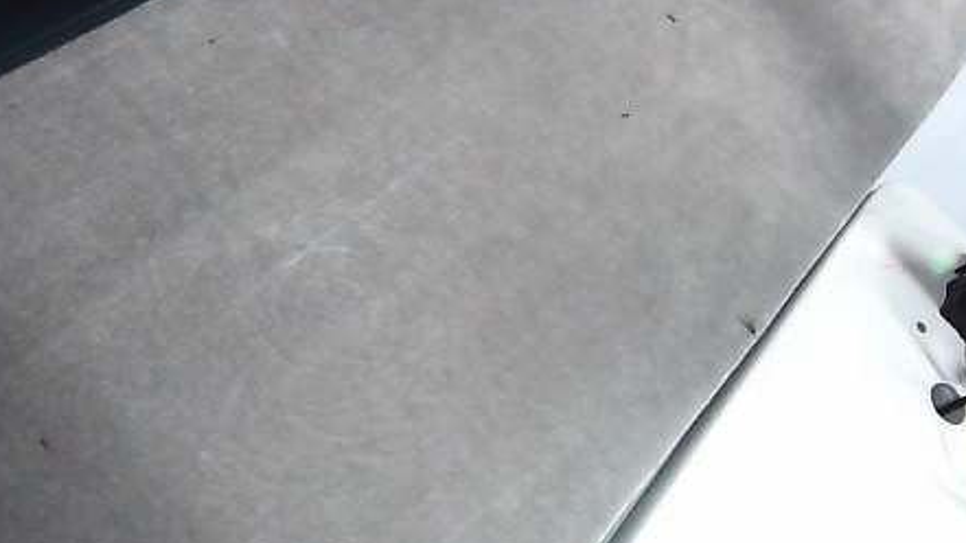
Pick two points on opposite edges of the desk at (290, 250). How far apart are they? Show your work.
True span ≈ 25.1 cm
Endpoints: (40, 62), (624, 502)
Apparent span = √((624 − 40)² + (502 − 62)²) = 731 px
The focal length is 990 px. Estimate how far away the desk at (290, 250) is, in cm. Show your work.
Depth = focal length × true span / apparent span = 990 × 25.1 / 731 = 34.0 cm
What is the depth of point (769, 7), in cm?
51.4
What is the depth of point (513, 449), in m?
0.35
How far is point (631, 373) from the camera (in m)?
0.39
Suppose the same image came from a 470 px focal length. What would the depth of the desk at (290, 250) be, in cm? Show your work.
Depth = focal length × true span / apparent span = 470 × 25.1 / 731 = 16.1 cm
